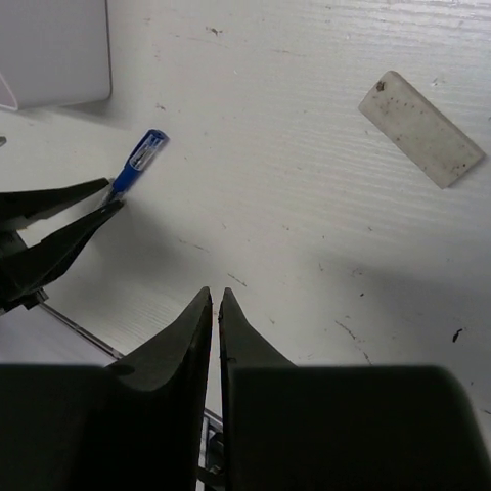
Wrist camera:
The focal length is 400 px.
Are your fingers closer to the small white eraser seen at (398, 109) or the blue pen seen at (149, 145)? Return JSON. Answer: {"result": "small white eraser"}
